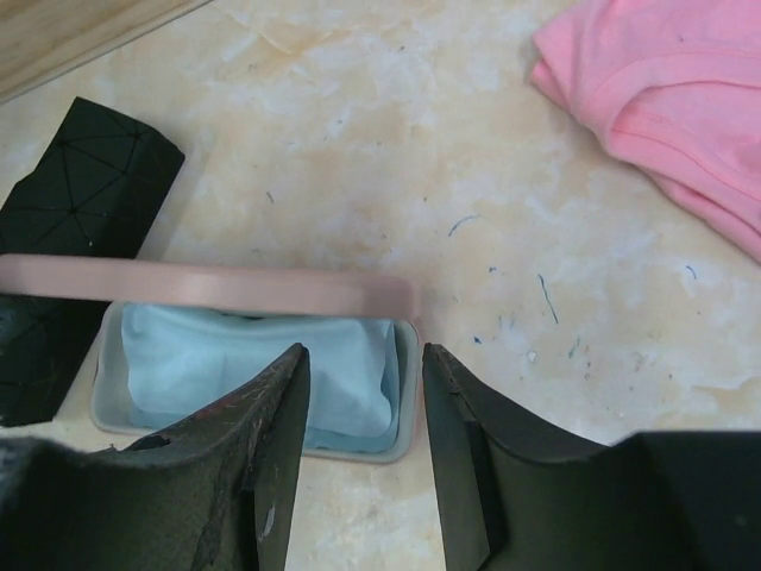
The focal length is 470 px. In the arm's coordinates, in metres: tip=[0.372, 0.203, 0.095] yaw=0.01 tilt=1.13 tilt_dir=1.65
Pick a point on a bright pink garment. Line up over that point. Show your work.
Bright pink garment: pixel (666, 106)
Spot straight below the gripper: (391, 368)
Offset right in the image: about 0.129 m
Offset up in the image: about 0.117 m
Image right, in the arm's axes = (cos(yaw), sin(yaw)) = (cos(0.01), sin(0.01)) = (1.000, 0.010)
Image up, in the arm's axes = (-sin(yaw), cos(yaw)) = (-0.010, 1.000)
Move = offset right * image right + offset up * image up = 0.129 * (1.000, 0.010) + 0.117 * (-0.010, 1.000) = (0.128, 0.118) m
New position = tip + move = (0.372, 0.203) + (0.128, 0.118) = (0.500, 0.321) m
Distance to move = sqrt(0.128^2 + 0.118^2) = 0.174 m
Lined up to begin with (within 0.02 m)? 0.174 >= 0.02, so no
